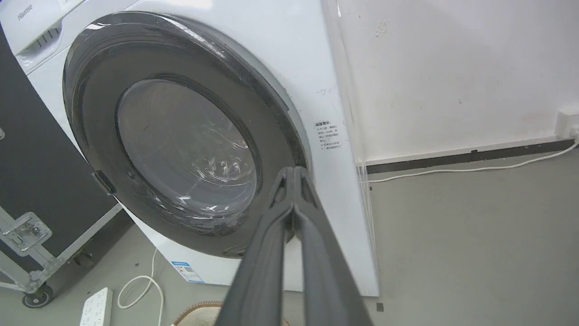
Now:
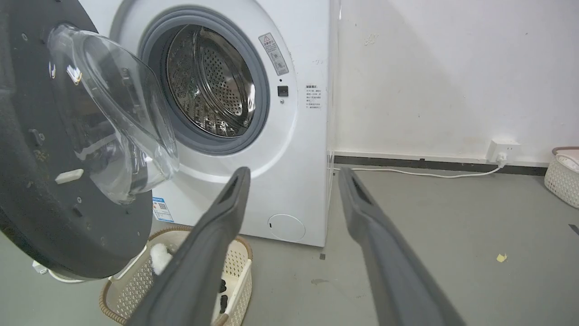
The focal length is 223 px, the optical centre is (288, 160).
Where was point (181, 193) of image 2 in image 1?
[204, 256]
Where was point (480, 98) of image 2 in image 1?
[535, 64]
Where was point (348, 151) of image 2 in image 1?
[381, 158]
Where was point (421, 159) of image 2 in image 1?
[473, 151]
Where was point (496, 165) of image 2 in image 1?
[572, 141]
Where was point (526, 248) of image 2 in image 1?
out of view
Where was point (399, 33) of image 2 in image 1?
[414, 12]
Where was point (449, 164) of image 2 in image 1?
[510, 149]
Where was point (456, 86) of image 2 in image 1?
[501, 57]
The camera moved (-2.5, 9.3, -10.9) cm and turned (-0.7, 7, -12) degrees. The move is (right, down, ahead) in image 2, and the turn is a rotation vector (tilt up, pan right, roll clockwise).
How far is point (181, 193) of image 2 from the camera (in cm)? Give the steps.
Same point in image 1: (204, 256)
Lens distortion: small
With the camera's turn undone = (204, 256) rotated by (0.7, -7, 12) degrees = (152, 235)
Disparity in y = 235 − 193 = 42 px
Pixels from centre = 235 − 160 = 75 px
Depth = (focal length × move down − pixels from centre × move ahead) / disparity = (223 × 9.3 − 75 × (-10.9)) / 42 = (2073.9 − (-817.5)) / 42 = 2891.4 / 42 = 68.8 cm
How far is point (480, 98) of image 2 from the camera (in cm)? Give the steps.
Same point in image 1: (535, 64)
Lens distortion: too large to triangulate
Depth by eye ≈ 83.6 cm
